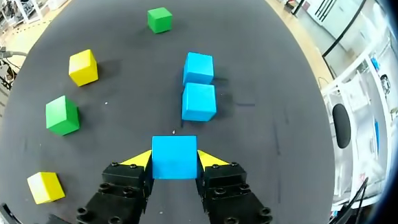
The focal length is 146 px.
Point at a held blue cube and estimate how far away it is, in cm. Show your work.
Pixel: (174, 153)
Endpoints: (151, 157), (197, 157)
Size in pixels = 197 − 151 = 46 px
Actual size ≈ 3.0 cm
Distance from the camera = focal length × actual size ÷ size in pixels = 146 × 3.0 ÷ 46 = 9.5 cm
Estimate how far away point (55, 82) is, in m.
0.154
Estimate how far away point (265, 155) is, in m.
0.148
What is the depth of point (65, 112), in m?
0.112
